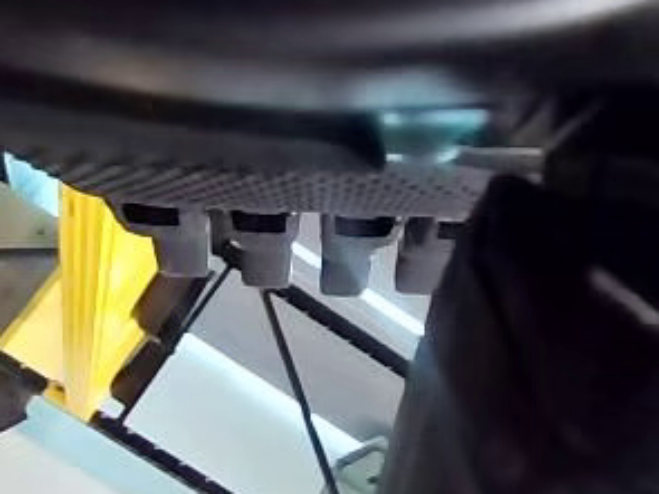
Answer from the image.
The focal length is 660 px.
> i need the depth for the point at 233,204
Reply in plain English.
I'd say 3.8 inches.
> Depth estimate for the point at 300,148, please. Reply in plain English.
Depth: 2.4 inches.
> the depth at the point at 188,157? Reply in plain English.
2.5 inches or so.
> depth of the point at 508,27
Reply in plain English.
1.9 inches from the camera.
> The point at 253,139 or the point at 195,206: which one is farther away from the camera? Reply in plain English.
The point at 195,206 is further.
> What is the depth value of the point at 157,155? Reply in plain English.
That's 2.5 inches.
